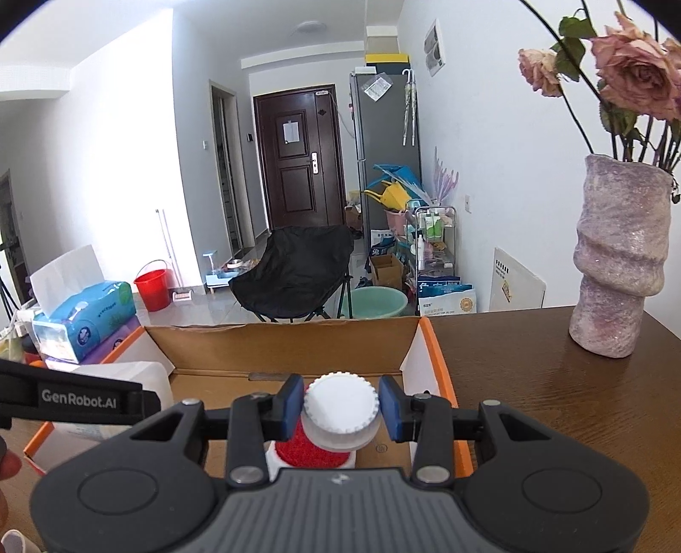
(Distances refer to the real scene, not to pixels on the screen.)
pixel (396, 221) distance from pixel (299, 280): 120 cm.
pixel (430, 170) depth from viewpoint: 220 cm.
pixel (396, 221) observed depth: 241 cm.
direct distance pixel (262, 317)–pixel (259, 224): 311 cm.
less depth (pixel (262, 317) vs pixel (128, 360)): Pixel (128, 360).
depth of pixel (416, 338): 29 cm.
